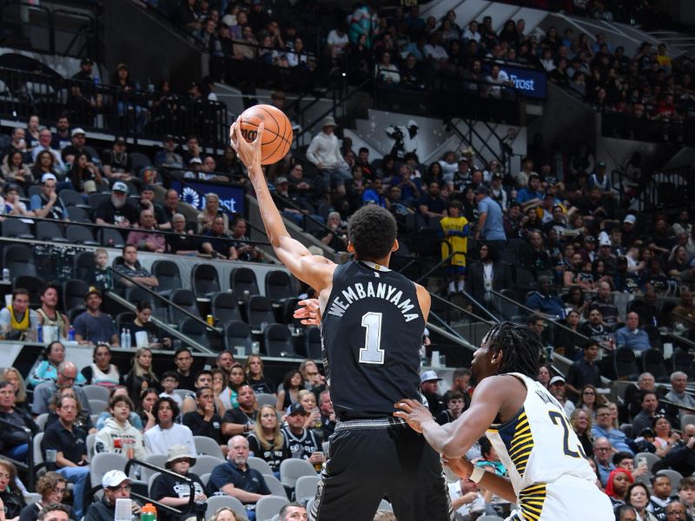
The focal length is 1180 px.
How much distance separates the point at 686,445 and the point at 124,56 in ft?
48.3

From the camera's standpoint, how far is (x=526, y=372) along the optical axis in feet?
16.5

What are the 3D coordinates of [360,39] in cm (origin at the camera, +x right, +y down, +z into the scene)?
(30, -486, 2598)

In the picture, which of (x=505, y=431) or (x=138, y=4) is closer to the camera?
(x=505, y=431)

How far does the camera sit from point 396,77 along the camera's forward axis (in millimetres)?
25688

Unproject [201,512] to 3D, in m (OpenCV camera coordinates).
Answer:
(-1.26, 2.19, 10.23)

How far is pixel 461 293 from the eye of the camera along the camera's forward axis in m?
17.9

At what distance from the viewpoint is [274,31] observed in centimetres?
2445

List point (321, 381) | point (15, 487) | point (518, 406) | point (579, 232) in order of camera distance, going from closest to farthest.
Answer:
point (518, 406)
point (15, 487)
point (321, 381)
point (579, 232)

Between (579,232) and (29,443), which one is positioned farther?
(579,232)

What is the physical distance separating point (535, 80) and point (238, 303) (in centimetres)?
1383

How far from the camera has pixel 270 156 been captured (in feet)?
21.1

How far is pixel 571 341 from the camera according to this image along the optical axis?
1778cm

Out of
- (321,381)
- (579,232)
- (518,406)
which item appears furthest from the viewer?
(579,232)

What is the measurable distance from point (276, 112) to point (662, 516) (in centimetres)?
734

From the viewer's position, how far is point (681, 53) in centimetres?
3272

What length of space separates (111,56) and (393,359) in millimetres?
19958

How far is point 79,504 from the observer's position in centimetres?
1020

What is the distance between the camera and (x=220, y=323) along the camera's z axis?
51.6 ft

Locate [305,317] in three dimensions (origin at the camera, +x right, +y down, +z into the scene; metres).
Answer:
(-0.20, 0.28, 5.73)

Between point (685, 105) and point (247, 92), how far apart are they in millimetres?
11799

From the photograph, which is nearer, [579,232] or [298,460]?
[298,460]

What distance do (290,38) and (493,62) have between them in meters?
4.93
